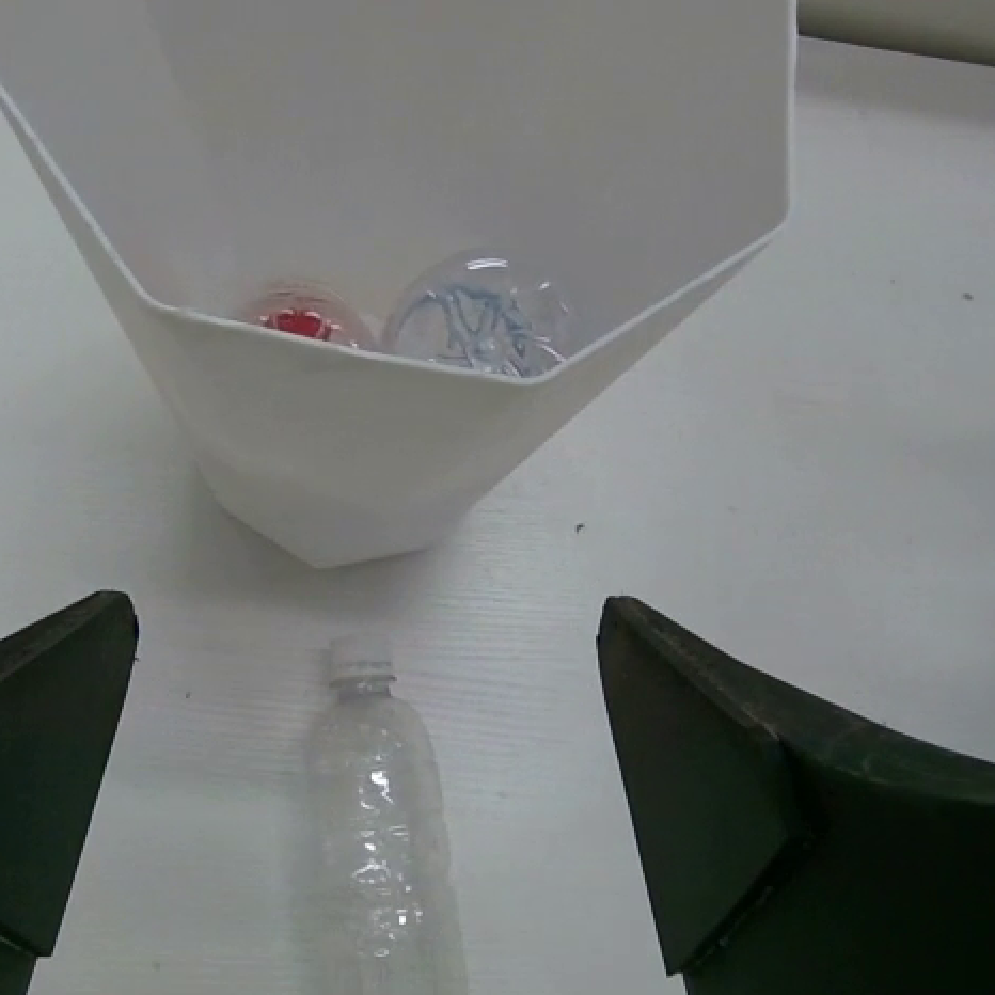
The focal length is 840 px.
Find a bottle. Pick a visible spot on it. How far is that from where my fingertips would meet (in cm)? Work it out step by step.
Where the fingertips would meet: at (361, 612), depth: about 14.9 cm
Bottle: at (387, 899), depth: about 41.2 cm
Forward = object depth - fingertip depth = 41.2 - 14.9 = 26.3 cm
Right of the fingertips: about 0.3 cm
Down from the fingertips: about 17.1 cm
Total distance = sqrt(forward^2 + right^2 + down^2) = sqrt(26.3^2 + 0.3^2 + 17.1^2) = 31.4 cm
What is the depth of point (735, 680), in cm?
10.1
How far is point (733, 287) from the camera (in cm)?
55.3
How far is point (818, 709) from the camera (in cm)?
9.2
